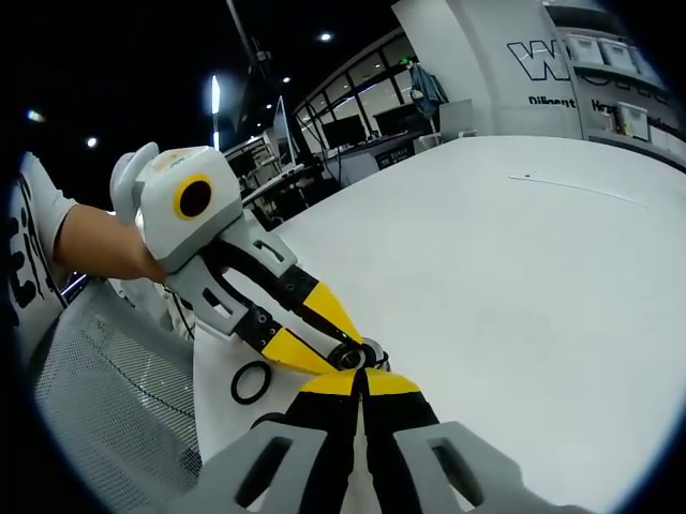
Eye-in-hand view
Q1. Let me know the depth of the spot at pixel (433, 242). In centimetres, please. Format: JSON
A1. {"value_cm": 24.2}

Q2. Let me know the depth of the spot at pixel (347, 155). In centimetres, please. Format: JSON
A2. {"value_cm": 211.5}

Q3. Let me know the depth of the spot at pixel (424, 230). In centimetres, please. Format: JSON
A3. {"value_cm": 27.1}

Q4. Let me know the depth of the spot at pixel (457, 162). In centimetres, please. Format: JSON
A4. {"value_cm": 50.3}

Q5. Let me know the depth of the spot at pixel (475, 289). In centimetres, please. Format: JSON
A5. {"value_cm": 16.3}

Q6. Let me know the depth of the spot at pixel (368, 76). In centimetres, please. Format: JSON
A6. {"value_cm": 298.7}

